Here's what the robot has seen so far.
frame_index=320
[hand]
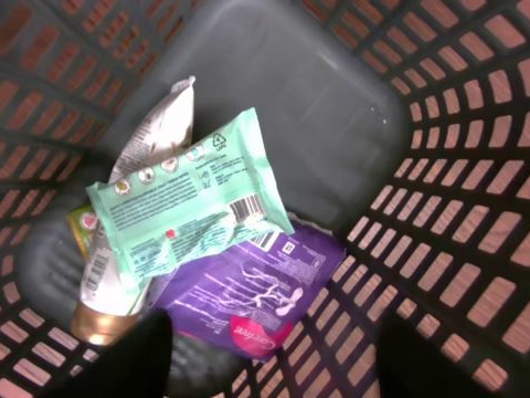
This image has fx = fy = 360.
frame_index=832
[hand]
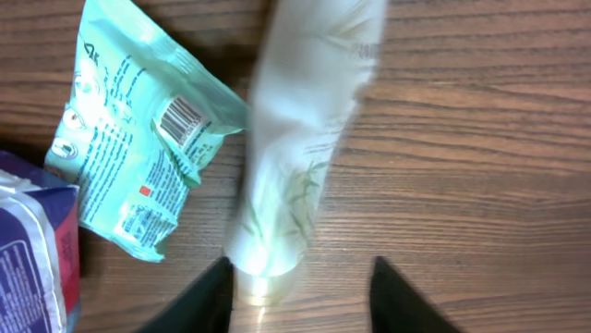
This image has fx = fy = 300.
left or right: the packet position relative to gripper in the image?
left
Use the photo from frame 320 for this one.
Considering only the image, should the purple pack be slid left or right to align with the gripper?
right
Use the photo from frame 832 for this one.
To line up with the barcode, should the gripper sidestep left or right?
left
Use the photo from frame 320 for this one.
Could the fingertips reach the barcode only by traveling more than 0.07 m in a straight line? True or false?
True
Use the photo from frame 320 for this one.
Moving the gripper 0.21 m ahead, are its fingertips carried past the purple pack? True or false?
True
